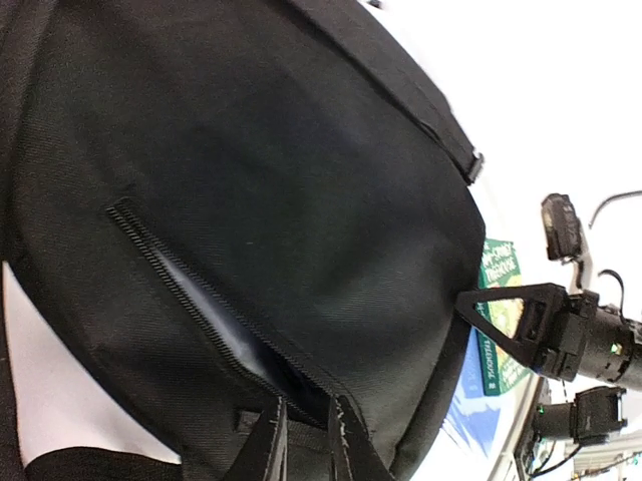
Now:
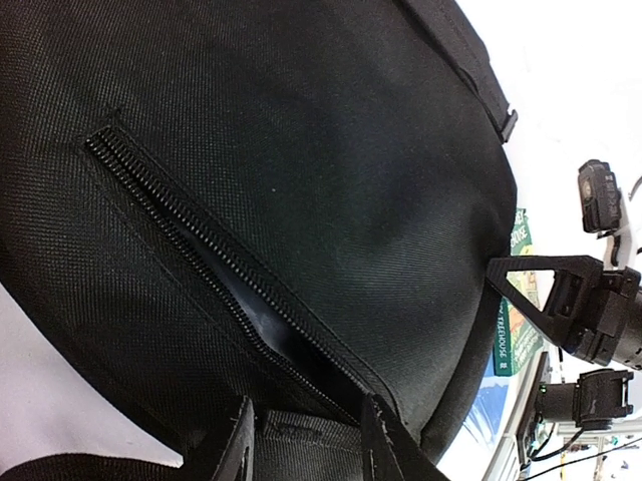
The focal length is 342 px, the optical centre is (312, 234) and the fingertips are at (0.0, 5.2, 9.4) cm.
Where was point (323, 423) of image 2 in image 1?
[294, 425]
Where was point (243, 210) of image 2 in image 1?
[226, 259]
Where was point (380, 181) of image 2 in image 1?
[342, 232]
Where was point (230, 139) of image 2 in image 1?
[215, 204]
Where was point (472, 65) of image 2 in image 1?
[435, 118]
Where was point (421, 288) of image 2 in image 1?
[384, 319]
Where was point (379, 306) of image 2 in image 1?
[342, 332]
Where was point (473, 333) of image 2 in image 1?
[443, 357]
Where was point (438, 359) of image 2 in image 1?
[404, 377]
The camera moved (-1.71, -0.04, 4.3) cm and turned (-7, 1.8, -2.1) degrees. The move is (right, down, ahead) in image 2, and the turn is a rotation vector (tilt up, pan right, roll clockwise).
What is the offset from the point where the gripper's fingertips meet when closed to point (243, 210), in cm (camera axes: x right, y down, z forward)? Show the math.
Match in image 1: (226, 259)
Lens distortion: too large to triangulate
Depth by eye ≈ 10.5 cm
Right of the camera = (x − centre x) × depth / focal length = (243 − 312) × 10.5 / 342 = -2.1 cm
Down from the camera = (y − centre y) × depth / focal length = (210 − 234) × 10.5 / 342 = -0.7 cm
Offset = (right, down, depth) − fingertips = (-2.1, -0.7, 10.5) − (0.0, 5.2, 9.4) = (-2.1, -5.9, 1.1) cm
Would the fingertips close on that exact spot? no
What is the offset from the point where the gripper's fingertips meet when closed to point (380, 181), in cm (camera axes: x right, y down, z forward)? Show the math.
Match in image 1: (342, 232)
Lens distortion: small
Corrected for the turn = (342, 232) rotated by (7, -1.8, 2.1) degrees = (332, 191)
Shift in x = 332 − 380 = -48 px
Pixels from centre = 332 − 312 = 20 px
Depth = (focal length × move right − pixels from centre × move ahead) / shift = (342 × (-1.71) − 20 × 4.3) / (-48) = (-584.82 − 86) / (-48) = -670.82 / (-48) = 14.0 cm
Right of the camera = (x − centre x) × depth / focal length = (380 − 312) × 14.0 / 342 = 2.8 cm
Down from the camera = (y − centre y) × depth / focal length = (181 − 234) × 14.0 / 342 = -2.2 cm
Offset = (right, down, depth) − fingertips = (2.8, -2.2, 14.0) − (0.0, 5.2, 9.4) = (2.8, -7.4, 4.6) cm
Would the fingertips close on that exact spot? no
